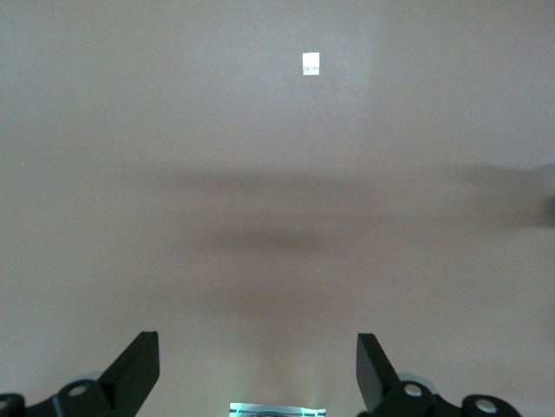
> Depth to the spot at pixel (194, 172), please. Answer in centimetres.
54.0 centimetres.
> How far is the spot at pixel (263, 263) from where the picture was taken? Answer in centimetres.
58.7 centimetres.
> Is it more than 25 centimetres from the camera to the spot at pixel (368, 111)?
Yes.
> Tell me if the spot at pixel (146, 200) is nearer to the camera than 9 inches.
No.
